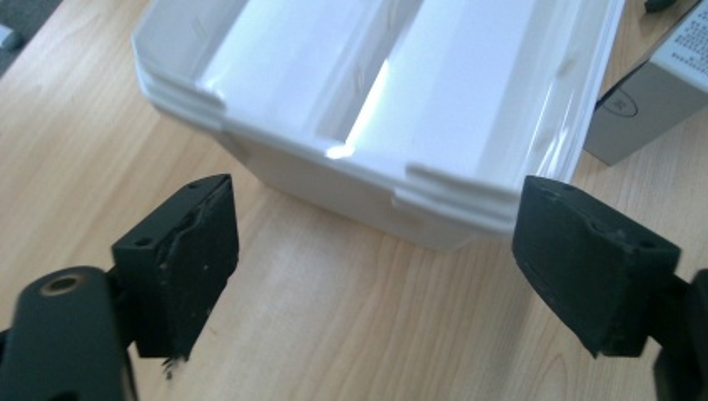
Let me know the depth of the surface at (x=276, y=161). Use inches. 7.2 in.
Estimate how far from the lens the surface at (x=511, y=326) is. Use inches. 9.1 in.
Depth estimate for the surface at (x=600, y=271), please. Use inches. 2.8 in.
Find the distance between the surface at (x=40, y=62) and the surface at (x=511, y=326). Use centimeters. 44.4 cm.
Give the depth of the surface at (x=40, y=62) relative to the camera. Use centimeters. 32.3 cm.
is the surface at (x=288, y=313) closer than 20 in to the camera Yes.
